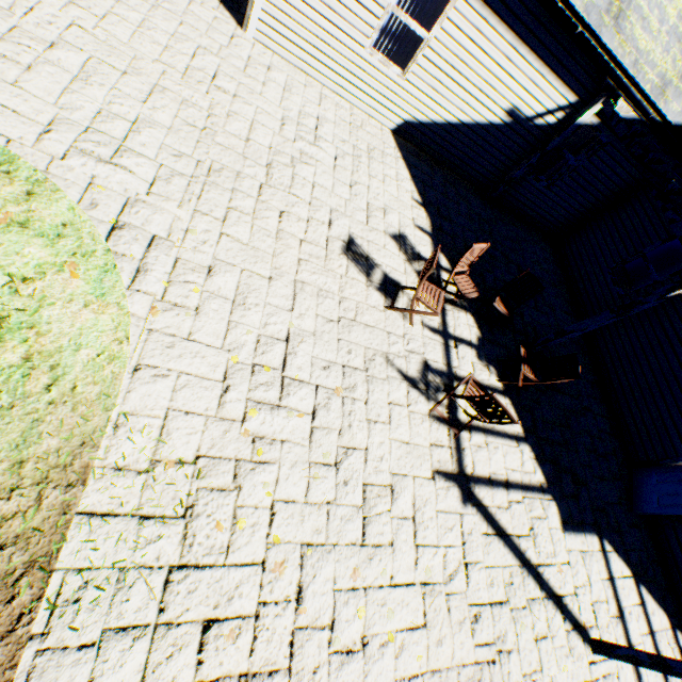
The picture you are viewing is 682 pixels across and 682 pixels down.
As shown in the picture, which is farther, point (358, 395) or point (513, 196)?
point (513, 196)

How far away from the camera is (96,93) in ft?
14.4

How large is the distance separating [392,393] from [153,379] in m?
3.05

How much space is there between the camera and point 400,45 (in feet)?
23.0

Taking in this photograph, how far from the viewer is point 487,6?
6156 millimetres

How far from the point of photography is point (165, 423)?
3.32 m

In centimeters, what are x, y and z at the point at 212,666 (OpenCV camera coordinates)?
(-105, 267, 279)

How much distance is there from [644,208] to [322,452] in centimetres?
1056

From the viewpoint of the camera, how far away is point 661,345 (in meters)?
7.76

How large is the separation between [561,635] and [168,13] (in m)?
11.4

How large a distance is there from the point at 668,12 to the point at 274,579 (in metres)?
11.7

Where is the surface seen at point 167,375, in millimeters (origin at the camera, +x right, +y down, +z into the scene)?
(-1776, 355, 3498)

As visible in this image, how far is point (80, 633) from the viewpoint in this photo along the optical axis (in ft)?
8.20

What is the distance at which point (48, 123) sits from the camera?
3916 mm

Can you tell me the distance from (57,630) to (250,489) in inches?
63.8

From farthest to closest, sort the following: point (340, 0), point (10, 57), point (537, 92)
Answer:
point (537, 92) → point (340, 0) → point (10, 57)

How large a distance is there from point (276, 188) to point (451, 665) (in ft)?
21.8

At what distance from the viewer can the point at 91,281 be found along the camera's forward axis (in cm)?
348

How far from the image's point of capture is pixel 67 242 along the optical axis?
3518 millimetres

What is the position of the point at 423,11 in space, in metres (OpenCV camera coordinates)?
(1.57, -6.26, 6.48)

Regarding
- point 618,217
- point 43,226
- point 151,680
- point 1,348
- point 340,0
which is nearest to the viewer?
point 151,680

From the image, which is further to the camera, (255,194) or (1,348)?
(255,194)

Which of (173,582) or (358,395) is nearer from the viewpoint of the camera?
(173,582)
